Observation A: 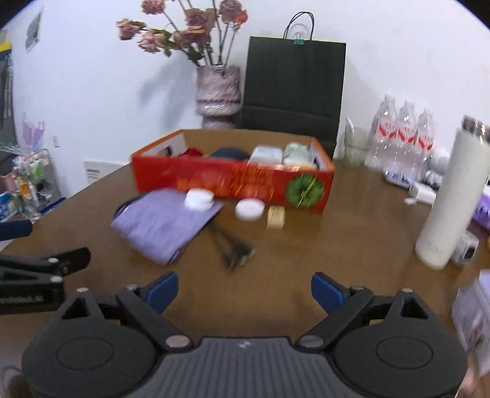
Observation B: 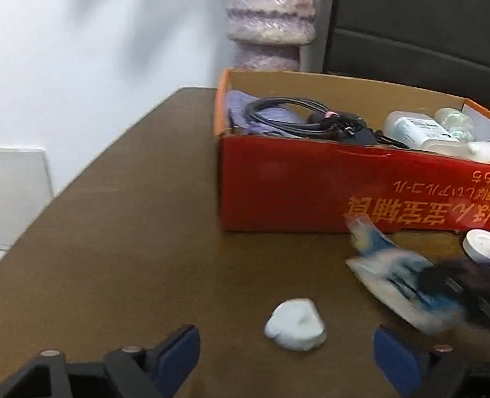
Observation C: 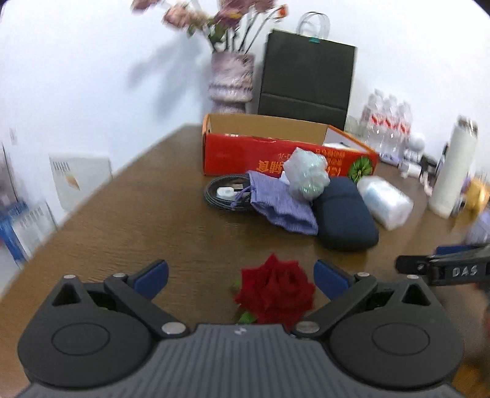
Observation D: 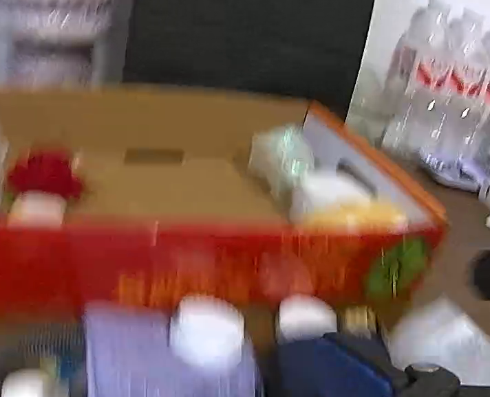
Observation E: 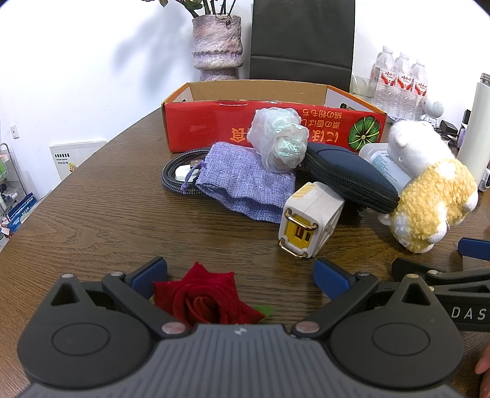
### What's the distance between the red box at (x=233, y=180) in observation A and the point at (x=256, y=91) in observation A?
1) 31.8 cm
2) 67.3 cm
1

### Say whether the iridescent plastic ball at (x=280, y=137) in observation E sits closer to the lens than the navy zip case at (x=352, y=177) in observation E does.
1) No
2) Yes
1

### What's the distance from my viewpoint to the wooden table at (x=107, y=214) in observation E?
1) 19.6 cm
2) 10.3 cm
1

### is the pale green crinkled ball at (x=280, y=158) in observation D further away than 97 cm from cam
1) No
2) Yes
1

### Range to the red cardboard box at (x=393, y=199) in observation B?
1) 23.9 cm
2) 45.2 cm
1

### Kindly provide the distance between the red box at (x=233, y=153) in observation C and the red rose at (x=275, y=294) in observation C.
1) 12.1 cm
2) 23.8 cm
2

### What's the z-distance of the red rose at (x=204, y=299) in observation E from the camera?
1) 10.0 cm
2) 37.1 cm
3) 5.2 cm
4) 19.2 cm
1

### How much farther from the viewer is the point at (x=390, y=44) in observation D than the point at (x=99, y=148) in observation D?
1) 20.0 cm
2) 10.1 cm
1

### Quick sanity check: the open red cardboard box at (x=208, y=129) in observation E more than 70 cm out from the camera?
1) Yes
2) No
2

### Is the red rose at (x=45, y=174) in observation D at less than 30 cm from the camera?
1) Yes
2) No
2

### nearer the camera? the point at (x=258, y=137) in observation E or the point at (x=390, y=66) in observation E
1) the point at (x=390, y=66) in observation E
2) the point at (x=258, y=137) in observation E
2

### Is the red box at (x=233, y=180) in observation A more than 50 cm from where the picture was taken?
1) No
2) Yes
1

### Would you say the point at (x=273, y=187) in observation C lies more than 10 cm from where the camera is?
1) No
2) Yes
2

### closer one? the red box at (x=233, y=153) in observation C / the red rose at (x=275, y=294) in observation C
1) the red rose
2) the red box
1

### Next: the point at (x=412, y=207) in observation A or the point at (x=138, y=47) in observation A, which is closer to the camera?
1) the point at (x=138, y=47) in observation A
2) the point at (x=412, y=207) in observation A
2

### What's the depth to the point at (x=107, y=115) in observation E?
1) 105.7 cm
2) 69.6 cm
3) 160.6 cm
2

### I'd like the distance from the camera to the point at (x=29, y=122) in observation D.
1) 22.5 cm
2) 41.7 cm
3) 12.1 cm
2

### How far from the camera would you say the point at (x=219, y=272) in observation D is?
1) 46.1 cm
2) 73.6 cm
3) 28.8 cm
3

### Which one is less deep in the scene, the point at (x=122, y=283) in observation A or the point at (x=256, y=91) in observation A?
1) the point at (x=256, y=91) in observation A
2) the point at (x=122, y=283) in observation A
2

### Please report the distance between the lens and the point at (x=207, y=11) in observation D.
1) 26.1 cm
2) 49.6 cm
2

